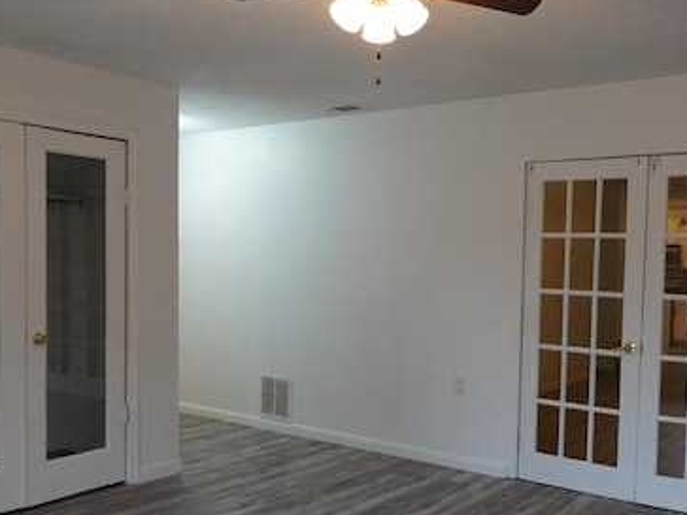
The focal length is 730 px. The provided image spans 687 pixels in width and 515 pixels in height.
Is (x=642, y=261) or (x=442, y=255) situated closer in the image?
(x=642, y=261)

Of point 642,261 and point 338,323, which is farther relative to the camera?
point 338,323

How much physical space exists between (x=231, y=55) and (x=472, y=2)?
1994 mm

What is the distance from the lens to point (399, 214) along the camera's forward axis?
18.0 feet

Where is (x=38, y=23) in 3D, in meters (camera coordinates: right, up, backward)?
(-1.47, 1.13, -3.80)

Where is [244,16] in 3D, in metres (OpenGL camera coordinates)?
(-0.45, 1.11, -3.50)

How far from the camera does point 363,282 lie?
5.68m

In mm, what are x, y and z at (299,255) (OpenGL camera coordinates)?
(-354, 10, -6087)

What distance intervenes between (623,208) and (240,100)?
2.74 m

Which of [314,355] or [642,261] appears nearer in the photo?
[642,261]

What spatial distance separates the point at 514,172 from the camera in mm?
4886

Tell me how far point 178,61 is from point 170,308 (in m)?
1.63

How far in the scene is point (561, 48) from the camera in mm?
3783

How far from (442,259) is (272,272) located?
166 centimetres

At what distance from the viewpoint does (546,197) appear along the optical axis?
4.79 metres

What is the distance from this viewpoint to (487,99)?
5.00 m

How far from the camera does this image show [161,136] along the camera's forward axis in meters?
5.01

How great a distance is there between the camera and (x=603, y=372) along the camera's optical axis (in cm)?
451

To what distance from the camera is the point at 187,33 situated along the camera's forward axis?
12.5ft

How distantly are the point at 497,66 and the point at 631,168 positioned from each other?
1.05 meters

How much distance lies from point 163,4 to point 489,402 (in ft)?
10.5
